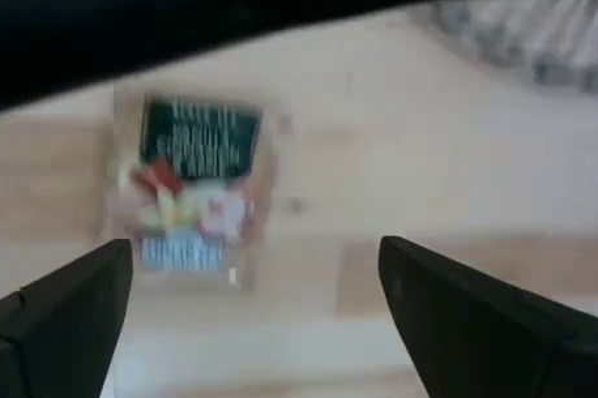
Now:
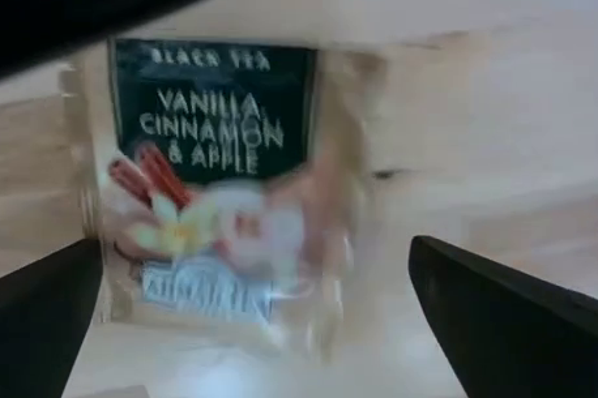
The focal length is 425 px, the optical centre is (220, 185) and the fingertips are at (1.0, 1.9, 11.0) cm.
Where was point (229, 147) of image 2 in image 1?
[209, 162]
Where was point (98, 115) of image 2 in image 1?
[131, 137]
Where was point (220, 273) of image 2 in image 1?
[194, 239]
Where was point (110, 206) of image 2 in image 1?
[126, 198]
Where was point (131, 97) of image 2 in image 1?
[155, 128]
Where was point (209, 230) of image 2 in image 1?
[191, 212]
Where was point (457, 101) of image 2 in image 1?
[336, 162]
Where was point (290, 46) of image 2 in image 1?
[249, 108]
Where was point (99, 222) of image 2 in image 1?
[118, 206]
